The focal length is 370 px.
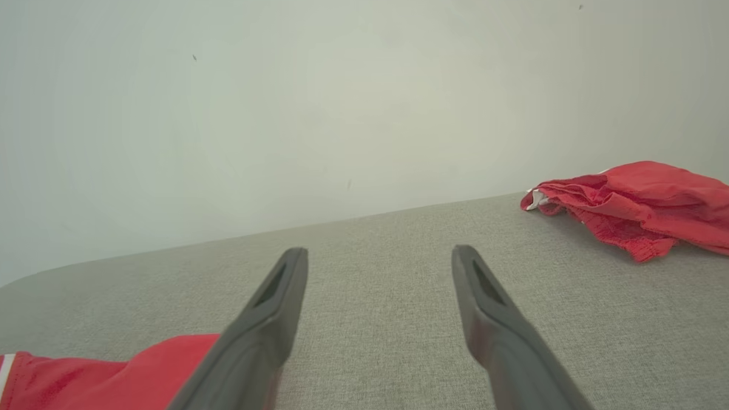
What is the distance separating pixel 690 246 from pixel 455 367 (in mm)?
234

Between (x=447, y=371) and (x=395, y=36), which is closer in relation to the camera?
(x=447, y=371)

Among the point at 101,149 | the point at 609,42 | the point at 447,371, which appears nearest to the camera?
the point at 447,371

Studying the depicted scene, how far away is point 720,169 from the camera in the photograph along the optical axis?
0.57 m

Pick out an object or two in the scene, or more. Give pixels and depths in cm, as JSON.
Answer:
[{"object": "bundled garment", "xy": [665, 207], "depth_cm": 26.8}]

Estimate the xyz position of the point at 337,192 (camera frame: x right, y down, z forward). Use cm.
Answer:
(-4.7, -2.2, 66.2)

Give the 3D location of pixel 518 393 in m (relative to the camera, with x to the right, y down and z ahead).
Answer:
(0.029, 0.035, 0.062)

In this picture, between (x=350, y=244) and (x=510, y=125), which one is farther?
(x=510, y=125)

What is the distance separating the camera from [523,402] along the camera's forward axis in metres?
0.06

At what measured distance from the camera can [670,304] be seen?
0.22 m

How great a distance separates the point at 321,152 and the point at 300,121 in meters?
0.06

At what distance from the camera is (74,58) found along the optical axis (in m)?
0.64

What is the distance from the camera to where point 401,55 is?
57.9cm

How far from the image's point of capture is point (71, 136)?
67.7 centimetres

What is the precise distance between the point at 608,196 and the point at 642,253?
0.05 metres

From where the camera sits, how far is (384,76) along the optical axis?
59.1 cm

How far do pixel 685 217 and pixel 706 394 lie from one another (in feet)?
0.51

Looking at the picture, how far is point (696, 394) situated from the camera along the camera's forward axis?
6.53 inches
